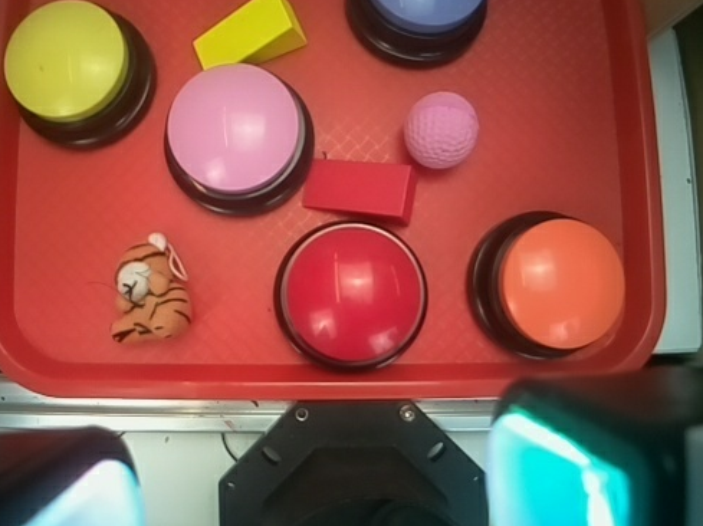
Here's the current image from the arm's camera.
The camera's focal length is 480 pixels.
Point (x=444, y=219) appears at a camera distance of 11.7 inches.
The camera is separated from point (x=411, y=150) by 11.1 inches.
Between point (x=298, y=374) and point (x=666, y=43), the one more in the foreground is point (x=298, y=374).
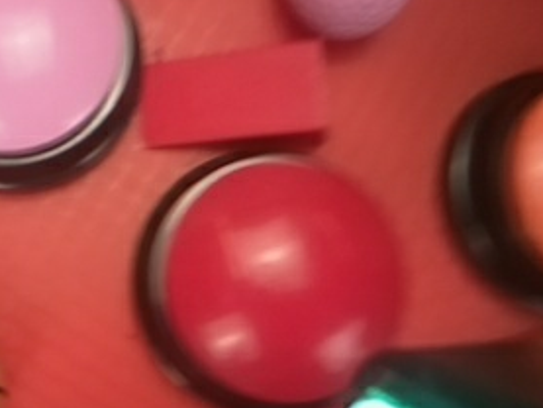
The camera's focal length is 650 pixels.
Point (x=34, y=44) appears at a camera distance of 7.3 inches.
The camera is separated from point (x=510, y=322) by 10.0 inches.
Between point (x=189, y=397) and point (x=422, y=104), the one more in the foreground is point (x=189, y=397).
